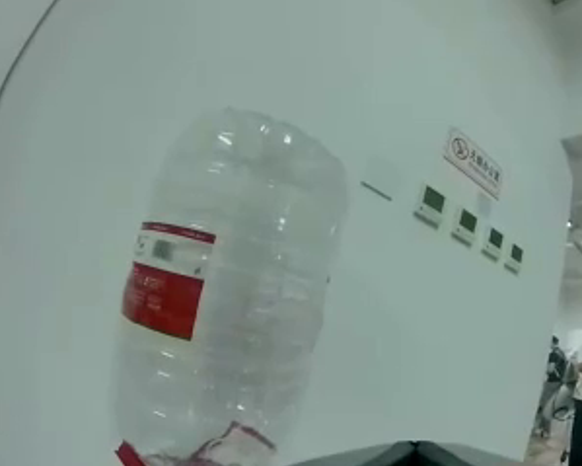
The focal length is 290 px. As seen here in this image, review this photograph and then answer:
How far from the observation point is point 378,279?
0.608m

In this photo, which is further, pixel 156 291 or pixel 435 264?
pixel 435 264

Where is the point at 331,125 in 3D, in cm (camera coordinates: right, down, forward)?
(7.6, -22.7, 63.1)

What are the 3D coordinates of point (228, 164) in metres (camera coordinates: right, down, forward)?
(-0.068, -0.074, 0.343)

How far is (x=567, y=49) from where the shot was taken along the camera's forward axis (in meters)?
1.094

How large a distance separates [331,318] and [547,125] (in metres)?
1.200

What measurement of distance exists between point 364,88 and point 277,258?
1.727 ft

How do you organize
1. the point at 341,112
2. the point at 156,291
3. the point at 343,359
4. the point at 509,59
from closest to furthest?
the point at 156,291, the point at 343,359, the point at 341,112, the point at 509,59

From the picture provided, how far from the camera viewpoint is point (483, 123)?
775mm

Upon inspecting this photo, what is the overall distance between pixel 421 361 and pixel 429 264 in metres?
0.244

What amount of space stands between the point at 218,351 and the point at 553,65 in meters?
1.778

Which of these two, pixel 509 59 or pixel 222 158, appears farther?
pixel 509 59

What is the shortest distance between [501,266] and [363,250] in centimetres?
48.3

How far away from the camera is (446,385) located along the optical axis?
0.610 meters

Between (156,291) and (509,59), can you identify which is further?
(509,59)

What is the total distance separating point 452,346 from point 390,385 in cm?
21.2

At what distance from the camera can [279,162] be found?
13.27 inches

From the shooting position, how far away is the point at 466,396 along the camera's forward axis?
61.9 cm

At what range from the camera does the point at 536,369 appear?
28.19 inches

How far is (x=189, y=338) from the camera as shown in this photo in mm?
309

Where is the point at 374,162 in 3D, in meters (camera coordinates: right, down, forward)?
(0.176, -0.161, 0.646)

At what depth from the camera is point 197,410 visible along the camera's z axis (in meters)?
0.352

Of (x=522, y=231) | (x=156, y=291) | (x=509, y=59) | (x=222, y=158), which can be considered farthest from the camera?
(x=509, y=59)
